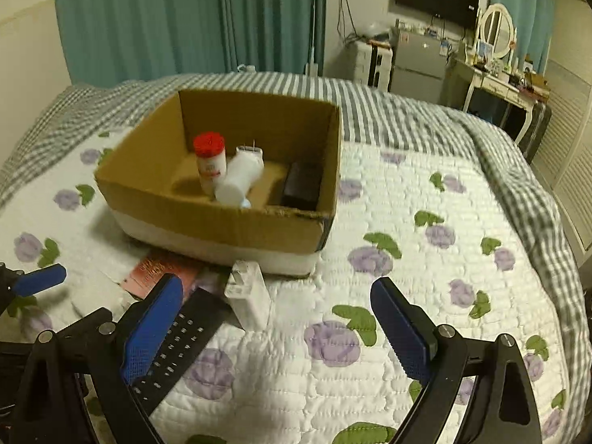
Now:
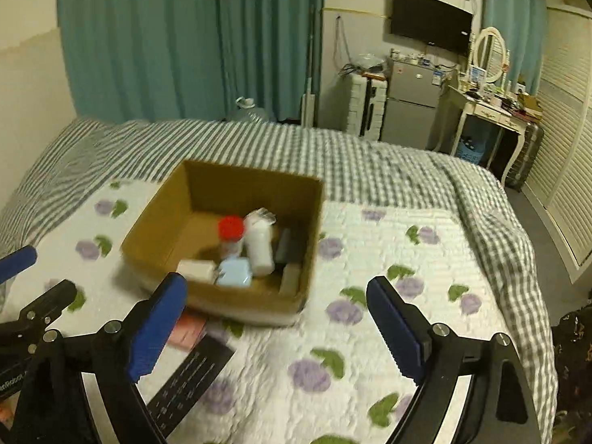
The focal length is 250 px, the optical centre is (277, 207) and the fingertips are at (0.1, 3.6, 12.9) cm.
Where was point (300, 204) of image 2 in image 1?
[311, 135]
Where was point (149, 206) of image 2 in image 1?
[134, 131]
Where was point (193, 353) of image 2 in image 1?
[179, 316]
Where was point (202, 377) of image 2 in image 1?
[187, 345]
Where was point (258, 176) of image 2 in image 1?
[262, 104]
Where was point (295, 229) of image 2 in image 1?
[307, 164]
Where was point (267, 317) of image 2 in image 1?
[276, 264]
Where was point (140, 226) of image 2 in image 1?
[123, 151]
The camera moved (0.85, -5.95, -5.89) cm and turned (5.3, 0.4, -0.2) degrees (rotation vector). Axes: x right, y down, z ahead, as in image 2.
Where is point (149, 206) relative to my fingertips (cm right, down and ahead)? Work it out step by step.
Same point in image 1: (134, 131)
Lens distortion: too large to triangulate
Depth ~ 29.9 cm
Right of the camera ~ -17.0 cm
Down from the camera ~ -0.2 cm
Offset = (right, down, depth) - fingertips = (-17.0, -0.2, 29.9) - (0.1, 3.6, 12.9) = (-17.1, -3.8, 17.0) cm
Between the fingers? no
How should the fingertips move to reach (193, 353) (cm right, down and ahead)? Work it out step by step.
Same point in image 1: (179, 316)
Lens distortion: too large to triangulate
Depth ~ 24.0 cm
Right of the camera ~ -9.7 cm
Down from the camera ~ 16.8 cm
Offset = (right, down, depth) - fingertips = (-9.7, 16.8, 24.0) - (0.1, 3.6, 12.9) = (-9.8, 13.2, 11.1) cm
Between the fingers? no
